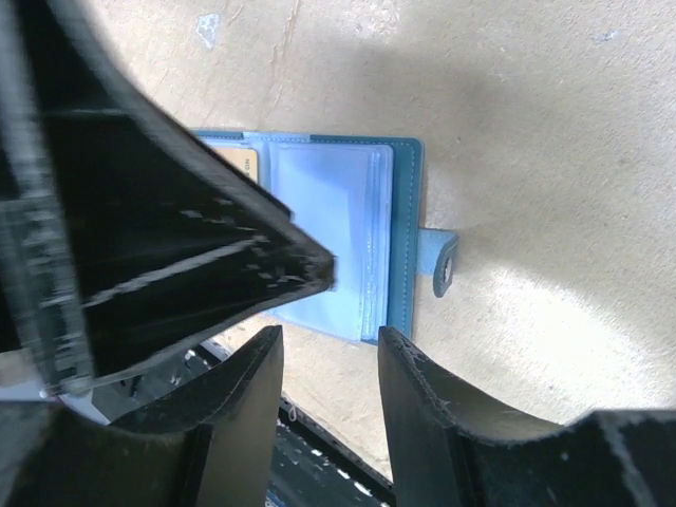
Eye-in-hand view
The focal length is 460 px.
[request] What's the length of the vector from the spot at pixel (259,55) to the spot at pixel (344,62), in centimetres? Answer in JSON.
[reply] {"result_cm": 5.0}
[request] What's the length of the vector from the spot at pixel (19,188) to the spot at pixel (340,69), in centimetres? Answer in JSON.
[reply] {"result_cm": 15.8}
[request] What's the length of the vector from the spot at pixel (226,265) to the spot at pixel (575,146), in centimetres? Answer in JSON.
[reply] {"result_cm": 13.7}
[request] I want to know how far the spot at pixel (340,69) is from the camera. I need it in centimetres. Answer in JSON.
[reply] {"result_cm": 21.3}
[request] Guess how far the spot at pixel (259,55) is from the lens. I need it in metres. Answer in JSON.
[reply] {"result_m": 0.233}
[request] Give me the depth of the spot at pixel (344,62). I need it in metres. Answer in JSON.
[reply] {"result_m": 0.211}
